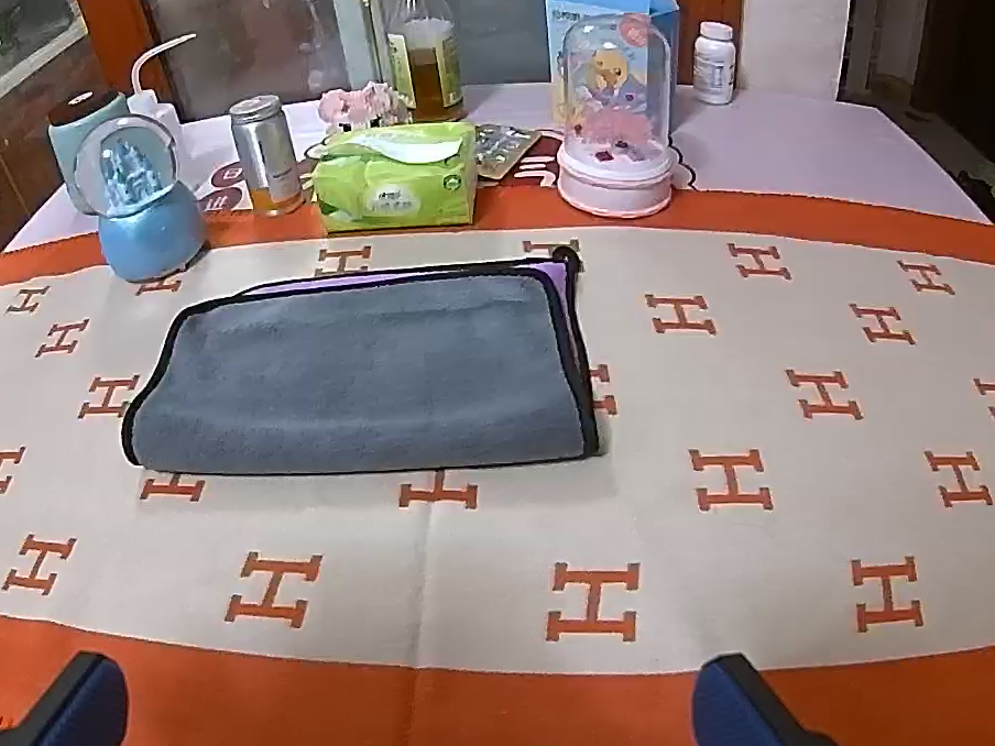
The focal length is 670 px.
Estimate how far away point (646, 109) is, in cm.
47.4
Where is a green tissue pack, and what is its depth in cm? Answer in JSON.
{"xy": [380, 178], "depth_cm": 53.3}
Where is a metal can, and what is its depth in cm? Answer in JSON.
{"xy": [257, 123], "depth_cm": 55.4}
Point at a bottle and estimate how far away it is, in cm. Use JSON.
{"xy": [422, 29], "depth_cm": 62.0}
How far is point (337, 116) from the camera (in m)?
0.62
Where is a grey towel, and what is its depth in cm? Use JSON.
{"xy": [447, 366], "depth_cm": 44.0}
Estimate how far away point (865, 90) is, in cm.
244.0
